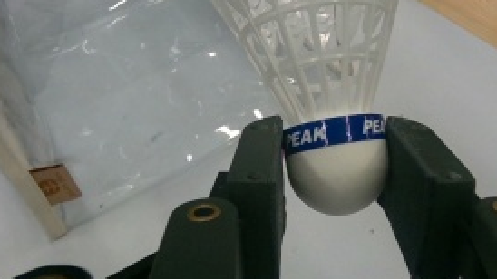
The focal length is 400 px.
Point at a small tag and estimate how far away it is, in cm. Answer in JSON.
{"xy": [58, 183], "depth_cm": 22.9}
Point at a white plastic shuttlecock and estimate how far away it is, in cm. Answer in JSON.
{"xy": [327, 60], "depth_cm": 9.8}
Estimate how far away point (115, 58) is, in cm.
34.8
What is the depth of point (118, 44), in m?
0.358
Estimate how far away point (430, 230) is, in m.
0.079
